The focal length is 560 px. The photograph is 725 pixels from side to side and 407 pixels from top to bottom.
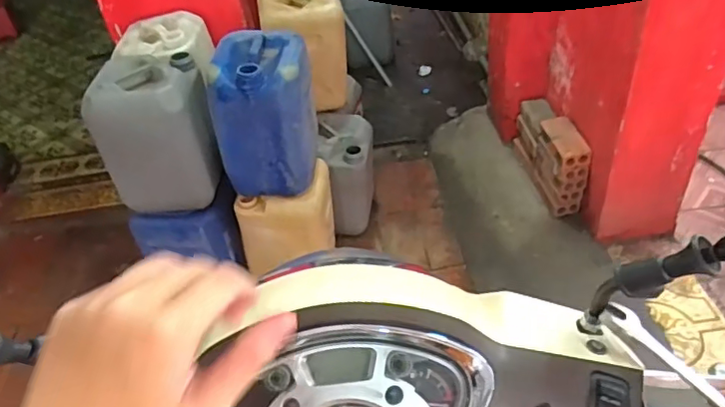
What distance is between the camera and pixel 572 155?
1771 mm

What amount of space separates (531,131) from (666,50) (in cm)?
58.4

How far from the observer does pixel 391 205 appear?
2.160 meters

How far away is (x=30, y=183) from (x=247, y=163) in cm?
145.4

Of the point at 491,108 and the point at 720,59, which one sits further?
the point at 491,108

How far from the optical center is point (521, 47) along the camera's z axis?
202.7 centimetres

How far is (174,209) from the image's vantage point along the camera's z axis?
1568 mm

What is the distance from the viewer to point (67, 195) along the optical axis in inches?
90.83

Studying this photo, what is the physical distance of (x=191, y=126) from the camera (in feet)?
4.749

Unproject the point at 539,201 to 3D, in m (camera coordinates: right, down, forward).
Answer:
(0.637, -0.009, 2.003)

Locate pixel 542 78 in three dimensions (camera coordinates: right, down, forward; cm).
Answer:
(66.0, -45.9, 204.2)

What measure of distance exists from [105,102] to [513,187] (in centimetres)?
140.8

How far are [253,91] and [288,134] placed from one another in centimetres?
14.6

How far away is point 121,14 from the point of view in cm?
175.1

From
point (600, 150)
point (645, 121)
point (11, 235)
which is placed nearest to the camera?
point (645, 121)

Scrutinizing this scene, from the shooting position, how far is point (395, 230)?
81.64 inches

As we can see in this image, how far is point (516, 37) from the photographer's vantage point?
2.021m

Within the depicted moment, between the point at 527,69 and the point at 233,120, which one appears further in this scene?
the point at 527,69

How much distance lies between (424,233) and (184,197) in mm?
909

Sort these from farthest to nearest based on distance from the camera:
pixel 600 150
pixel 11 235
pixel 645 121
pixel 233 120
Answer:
pixel 11 235, pixel 600 150, pixel 645 121, pixel 233 120

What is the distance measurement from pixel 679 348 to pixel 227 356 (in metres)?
1.604

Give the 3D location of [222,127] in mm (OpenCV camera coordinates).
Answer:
(-355, -193, 1409)
